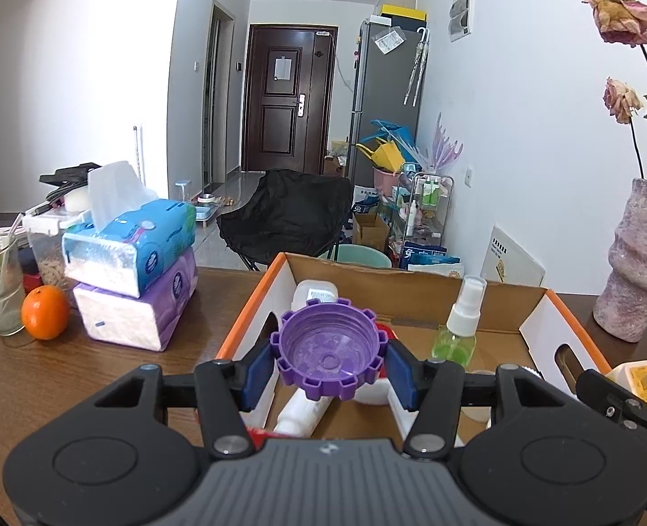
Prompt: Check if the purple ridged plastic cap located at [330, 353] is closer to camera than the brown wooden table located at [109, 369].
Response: yes

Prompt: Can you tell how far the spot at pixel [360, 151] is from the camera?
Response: 267.0 centimeters

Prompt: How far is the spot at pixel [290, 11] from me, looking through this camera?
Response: 343.0 centimeters

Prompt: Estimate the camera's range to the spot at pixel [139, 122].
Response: 211.4 centimeters

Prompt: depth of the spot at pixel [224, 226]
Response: 138.1 centimeters

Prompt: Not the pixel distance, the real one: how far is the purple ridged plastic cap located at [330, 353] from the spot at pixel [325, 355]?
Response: 0.3 centimeters

